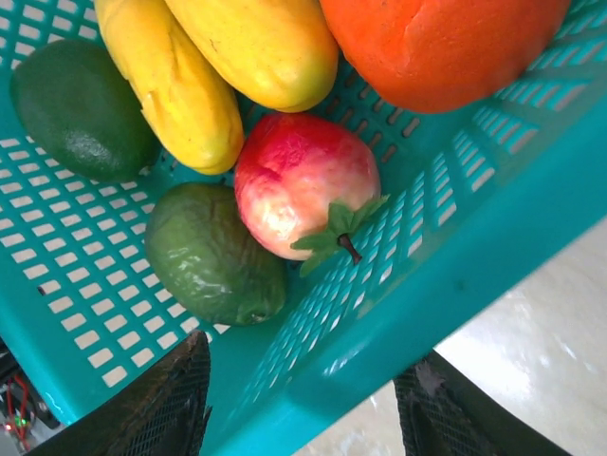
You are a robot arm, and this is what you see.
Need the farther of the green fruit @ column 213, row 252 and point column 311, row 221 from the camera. green fruit @ column 213, row 252
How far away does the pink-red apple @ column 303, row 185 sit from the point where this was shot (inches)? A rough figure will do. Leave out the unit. 5
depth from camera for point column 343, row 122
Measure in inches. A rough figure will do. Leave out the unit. 7
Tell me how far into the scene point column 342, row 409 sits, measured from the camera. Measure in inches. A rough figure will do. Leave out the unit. 4
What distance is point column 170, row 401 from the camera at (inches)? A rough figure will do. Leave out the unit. 3
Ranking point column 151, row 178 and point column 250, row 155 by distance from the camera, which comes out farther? point column 151, row 178
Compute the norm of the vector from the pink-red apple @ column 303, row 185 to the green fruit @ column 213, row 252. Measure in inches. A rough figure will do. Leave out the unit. 2
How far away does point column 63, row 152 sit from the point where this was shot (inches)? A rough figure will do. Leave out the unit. 7
